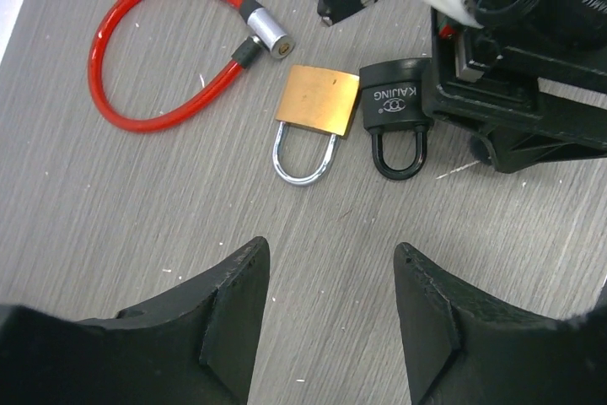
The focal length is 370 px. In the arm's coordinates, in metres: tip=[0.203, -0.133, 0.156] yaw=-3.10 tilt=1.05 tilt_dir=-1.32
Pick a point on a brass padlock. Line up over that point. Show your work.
Brass padlock: at (318, 100)
Spot straight below the gripper: (395, 252)
Offset right in the image ≈ -0.056 m
Offset up in the image ≈ 0.123 m
Image right, in the arm's axes = (cos(yaw), sin(yaw)) = (cos(-3.10), sin(-3.10)) = (-0.999, -0.042)
Image up, in the arm's axes = (-sin(yaw), cos(yaw)) = (0.042, -0.999)
Move = offset right × image right + offset up × image up = -0.056 × (-0.999, -0.042) + 0.123 × (0.042, -0.999) = (0.061, -0.121) m
New position = tip + move = (0.203, -0.133) + (0.061, -0.121) = (0.264, -0.254) m
Length of the move = √(0.061² + (-0.121)²) = 0.136 m
Lined up already (within 0.02 m)? 0.136 ≥ 0.02, so no
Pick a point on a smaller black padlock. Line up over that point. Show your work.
Smaller black padlock: at (390, 79)
Spot straight below the gripper: (395, 252)
Offset right in the image ≈ 0.006 m
Offset up in the image ≈ 0.126 m
Image right, in the arm's axes = (cos(yaw), sin(yaw)) = (cos(-3.10), sin(-3.10)) = (-0.999, -0.042)
Image up, in the arm's axes = (-sin(yaw), cos(yaw)) = (0.042, -0.999)
Move = offset right × image right + offset up × image up = 0.006 × (-0.999, -0.042) + 0.126 × (0.042, -0.999) = (-0.001, -0.126) m
New position = tip + move = (0.203, -0.133) + (-0.001, -0.126) = (0.202, -0.259) m
Length of the move = √((-0.001)² + (-0.126)²) = 0.126 m
Lined up already (within 0.02 m)? 0.126 ≥ 0.02, so no
